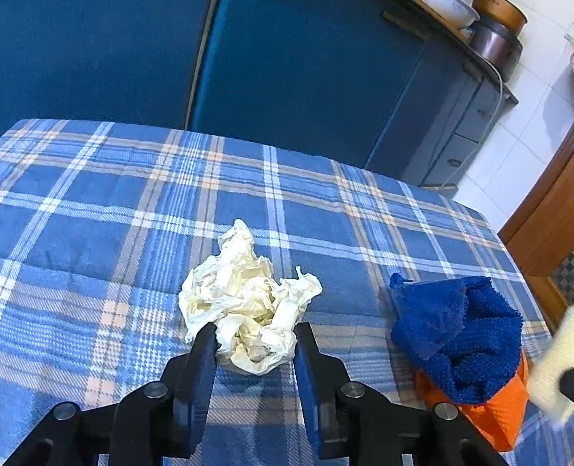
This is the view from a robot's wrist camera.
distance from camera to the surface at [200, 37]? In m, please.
Roughly 0.335 m.
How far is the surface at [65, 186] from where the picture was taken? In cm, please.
It's about 16.6 cm away.
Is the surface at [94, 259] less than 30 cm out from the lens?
Yes.
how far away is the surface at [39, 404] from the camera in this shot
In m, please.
Estimated at 0.079 m.
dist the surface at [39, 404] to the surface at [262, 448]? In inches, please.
Roughly 3.7 in.
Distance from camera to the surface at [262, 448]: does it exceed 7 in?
No.
